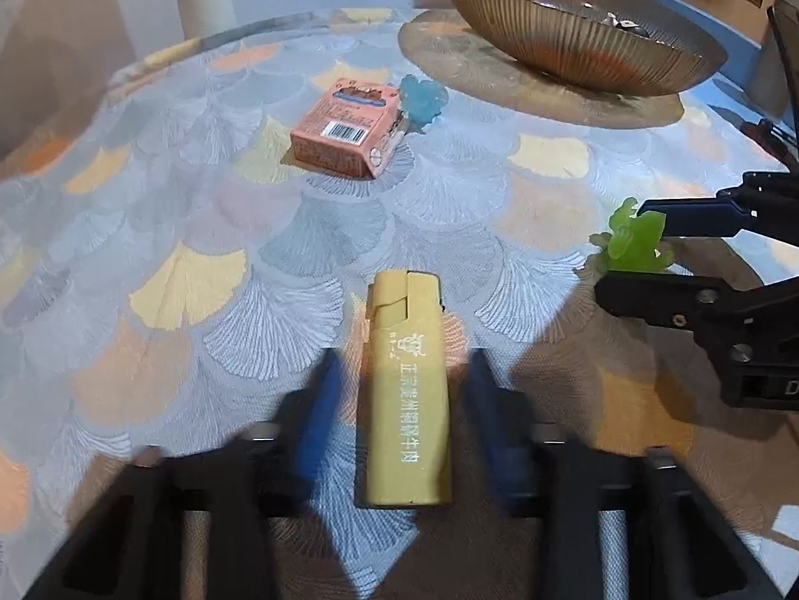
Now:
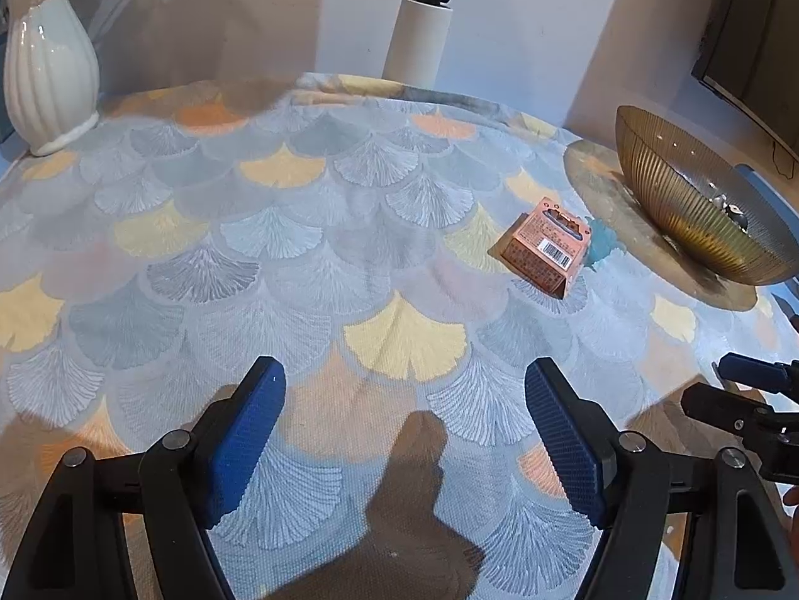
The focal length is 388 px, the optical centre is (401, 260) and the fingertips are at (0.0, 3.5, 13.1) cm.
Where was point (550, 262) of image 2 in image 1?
[338, 143]
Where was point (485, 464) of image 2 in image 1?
[268, 401]
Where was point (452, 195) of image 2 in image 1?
[239, 120]
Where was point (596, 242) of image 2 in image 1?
[415, 101]
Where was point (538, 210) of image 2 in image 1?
[327, 95]
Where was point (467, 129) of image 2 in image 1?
[271, 48]
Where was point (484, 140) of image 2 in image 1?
[289, 51]
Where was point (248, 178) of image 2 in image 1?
[71, 193]
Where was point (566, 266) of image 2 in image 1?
[360, 140]
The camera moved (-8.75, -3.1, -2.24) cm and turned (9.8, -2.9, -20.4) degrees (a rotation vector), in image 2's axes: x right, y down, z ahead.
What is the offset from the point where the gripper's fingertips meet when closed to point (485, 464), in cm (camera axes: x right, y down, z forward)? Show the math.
Match in image 1: (268, 401)
Lens distortion: too large to triangulate
Depth ≈ 13.2 cm
Right of the camera ≈ 3.2 cm
Down from the camera ≈ 7.8 cm
Offset = (right, down, depth) − fingertips = (3.2, 7.8, 13.2) − (0.0, 3.5, 13.1) = (3.2, 4.3, 0.1) cm
Between the fingers? no
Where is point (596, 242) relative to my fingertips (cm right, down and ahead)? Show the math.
Match in image 1: (415, 101)
Lens distortion: too large to triangulate
Depth ≈ 23.1 cm
Right of the camera ≈ 12.7 cm
Down from the camera ≈ -1.2 cm
Offset = (right, down, depth) − fingertips = (12.7, -1.2, 23.1) − (0.0, 3.5, 13.1) = (12.7, -4.7, 10.0) cm
Between the fingers? no
